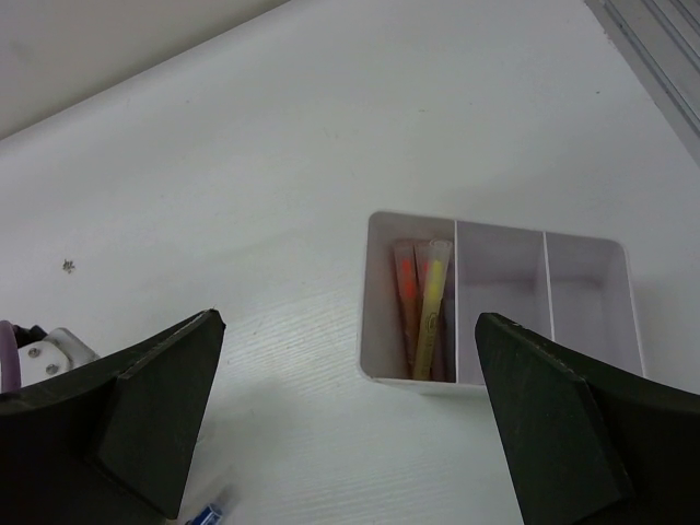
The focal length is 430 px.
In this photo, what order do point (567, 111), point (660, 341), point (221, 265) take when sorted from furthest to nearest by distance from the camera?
point (221, 265)
point (567, 111)
point (660, 341)

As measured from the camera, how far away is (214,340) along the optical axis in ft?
0.475

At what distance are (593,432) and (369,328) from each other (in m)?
0.154

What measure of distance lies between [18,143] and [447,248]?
0.674 m

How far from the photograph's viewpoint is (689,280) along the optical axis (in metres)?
0.300

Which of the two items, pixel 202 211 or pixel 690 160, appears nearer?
pixel 690 160

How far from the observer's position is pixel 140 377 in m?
0.093

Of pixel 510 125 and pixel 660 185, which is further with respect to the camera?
pixel 510 125

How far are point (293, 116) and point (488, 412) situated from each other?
35.0 cm

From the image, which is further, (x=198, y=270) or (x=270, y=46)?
(x=270, y=46)

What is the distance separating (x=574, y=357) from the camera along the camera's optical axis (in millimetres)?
99

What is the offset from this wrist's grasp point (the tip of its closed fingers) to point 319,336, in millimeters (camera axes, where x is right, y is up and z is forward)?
(-23, -44, 222)

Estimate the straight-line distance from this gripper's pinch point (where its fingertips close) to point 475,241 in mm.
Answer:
145

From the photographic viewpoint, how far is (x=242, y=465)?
353 mm

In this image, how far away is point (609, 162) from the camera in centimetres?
34.6

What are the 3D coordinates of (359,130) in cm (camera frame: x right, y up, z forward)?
(1.3, 13.1, 43.4)

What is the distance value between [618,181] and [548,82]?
0.115 metres

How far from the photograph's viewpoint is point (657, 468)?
0.202 feet

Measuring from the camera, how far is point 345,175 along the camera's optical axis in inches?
16.56

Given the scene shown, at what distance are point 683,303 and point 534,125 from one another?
183 mm

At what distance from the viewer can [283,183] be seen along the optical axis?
1.446 ft

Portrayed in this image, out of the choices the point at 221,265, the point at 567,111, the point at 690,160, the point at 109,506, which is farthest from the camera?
the point at 221,265

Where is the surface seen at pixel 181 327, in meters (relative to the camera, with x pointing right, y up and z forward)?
(-0.048, -0.019, 0.124)

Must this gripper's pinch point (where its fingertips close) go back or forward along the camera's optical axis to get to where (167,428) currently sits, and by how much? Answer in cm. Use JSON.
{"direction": "back", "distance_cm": 4.2}

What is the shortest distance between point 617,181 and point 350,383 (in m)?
0.267

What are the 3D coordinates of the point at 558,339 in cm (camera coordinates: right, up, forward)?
(15.3, -5.7, 30.8)

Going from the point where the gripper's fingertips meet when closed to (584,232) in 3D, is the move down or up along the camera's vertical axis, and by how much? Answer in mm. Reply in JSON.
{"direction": "up", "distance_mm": 43}
